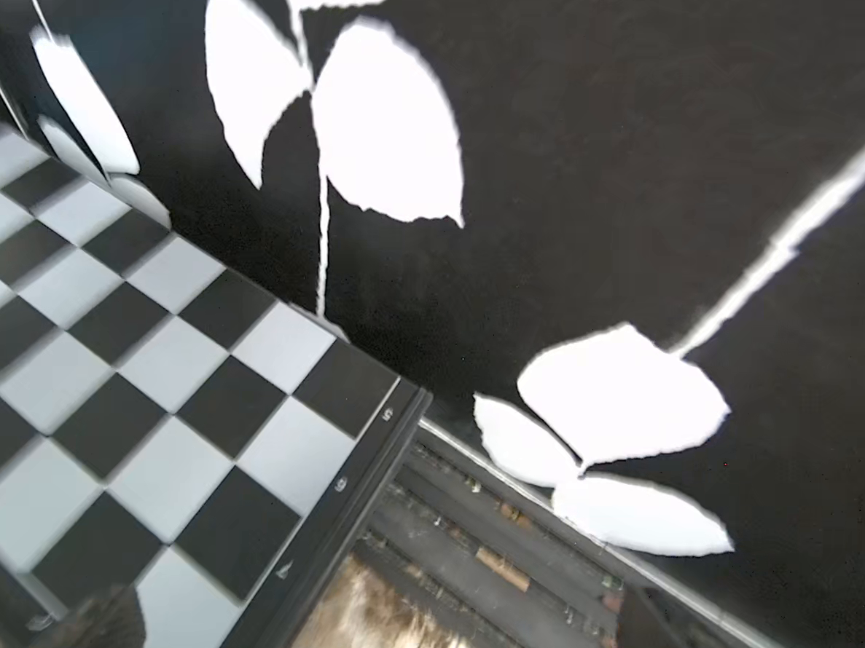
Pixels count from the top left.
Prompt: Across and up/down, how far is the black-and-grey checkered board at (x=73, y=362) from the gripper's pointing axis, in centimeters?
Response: left by 15.2; down by 3.7

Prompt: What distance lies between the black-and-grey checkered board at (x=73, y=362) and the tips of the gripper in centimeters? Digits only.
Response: 21.7

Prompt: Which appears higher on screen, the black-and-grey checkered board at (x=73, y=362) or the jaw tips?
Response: the black-and-grey checkered board at (x=73, y=362)

